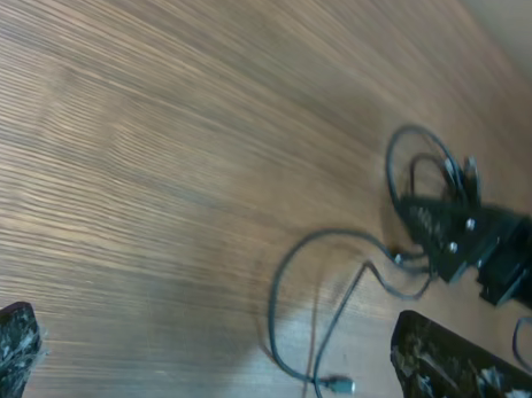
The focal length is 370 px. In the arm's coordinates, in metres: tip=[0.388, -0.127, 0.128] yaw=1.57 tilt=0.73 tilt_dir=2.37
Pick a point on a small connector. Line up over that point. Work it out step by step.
Small connector: at (340, 384)
Where the gripper would land: (89, 260)
Error right in the image ≈ 0.219 m
Error up in the image ≈ -0.125 m
Image right, in the arm's axes = (cos(yaw), sin(yaw)) = (cos(1.57), sin(1.57)) = (0.001, 1.000)
Image up, in the arm's axes = (-sin(yaw), cos(yaw)) = (-1.000, 0.001)
Move = error right × image right + error up × image up = 0.219 × (0.001, 1.000) + (-0.125) × (-1.000, 0.001) = (0.125, 0.219) m
New position = tip + move = (0.388, -0.127) + (0.125, 0.219) = (0.513, 0.092) m
Distance to move = √(0.125² + 0.219²) = 0.252 m
Lined up to begin with (within 0.02 m)? 0.252 ≥ 0.02, so no
